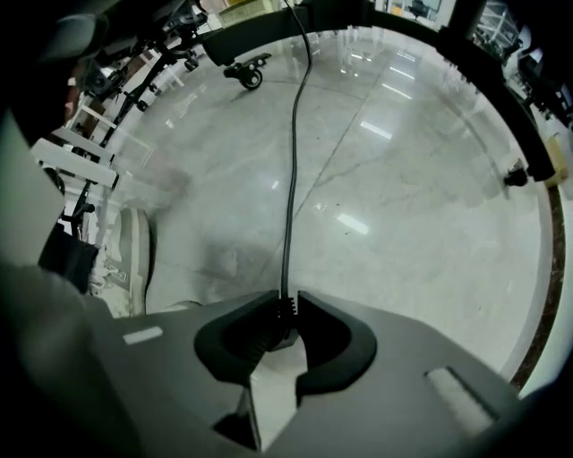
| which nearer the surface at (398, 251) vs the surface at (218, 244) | the surface at (398, 251) |
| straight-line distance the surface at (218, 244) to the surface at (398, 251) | 18.7 cm |
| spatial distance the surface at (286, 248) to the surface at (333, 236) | 4.4 cm |
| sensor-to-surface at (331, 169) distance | 12.9 cm |
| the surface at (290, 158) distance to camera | 14.0 cm |
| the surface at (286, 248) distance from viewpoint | 12.5 cm |
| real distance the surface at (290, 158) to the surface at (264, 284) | 13.4 cm |
